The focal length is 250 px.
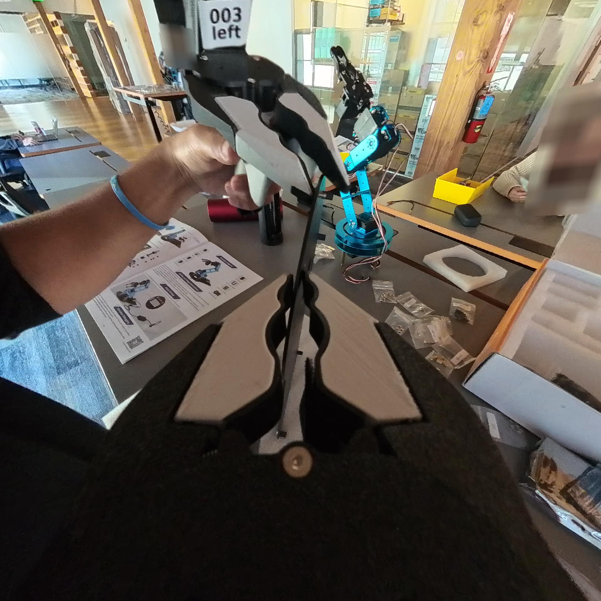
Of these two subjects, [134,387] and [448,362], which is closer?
[134,387]

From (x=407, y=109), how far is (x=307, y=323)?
14.917ft

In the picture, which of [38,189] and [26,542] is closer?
[26,542]

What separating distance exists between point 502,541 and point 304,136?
210mm

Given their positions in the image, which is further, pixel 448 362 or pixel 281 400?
pixel 448 362

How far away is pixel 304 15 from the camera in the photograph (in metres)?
4.014

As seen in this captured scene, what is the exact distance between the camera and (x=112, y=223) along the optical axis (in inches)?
10.16

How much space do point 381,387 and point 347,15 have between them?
18.042 feet

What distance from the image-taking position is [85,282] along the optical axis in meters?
0.271

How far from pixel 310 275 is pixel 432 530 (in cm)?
10.0

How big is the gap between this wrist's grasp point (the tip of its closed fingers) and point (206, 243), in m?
0.543

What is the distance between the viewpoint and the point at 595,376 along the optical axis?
0.315 meters

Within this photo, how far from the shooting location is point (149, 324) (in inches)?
17.51

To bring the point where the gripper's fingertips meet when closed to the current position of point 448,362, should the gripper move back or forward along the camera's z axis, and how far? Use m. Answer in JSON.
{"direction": "forward", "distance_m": 0.237}

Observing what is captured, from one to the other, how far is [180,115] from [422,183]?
12.227 ft

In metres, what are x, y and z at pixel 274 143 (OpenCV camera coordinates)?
(-0.017, -0.100, 0.161)

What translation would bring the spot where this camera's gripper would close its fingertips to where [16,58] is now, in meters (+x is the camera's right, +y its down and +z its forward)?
(-5.056, -4.296, 4.331)

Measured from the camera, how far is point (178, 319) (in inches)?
17.88

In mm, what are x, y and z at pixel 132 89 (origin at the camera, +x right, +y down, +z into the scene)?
(-2300, -2882, 3447)

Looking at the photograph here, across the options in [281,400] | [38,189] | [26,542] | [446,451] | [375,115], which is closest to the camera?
[446,451]

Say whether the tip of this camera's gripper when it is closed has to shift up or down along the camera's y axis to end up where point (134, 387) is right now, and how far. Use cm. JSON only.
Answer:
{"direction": "down", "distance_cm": 14.0}

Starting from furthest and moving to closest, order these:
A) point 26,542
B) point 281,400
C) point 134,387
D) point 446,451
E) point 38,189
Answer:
point 38,189 → point 134,387 → point 26,542 → point 281,400 → point 446,451

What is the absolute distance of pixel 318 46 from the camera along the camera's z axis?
409.9 centimetres

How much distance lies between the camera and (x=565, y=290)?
41.1 cm

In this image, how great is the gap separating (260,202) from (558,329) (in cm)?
43.9

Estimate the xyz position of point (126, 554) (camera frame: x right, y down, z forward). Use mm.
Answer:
(-28, 40, 40)

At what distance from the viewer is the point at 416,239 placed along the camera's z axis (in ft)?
2.134
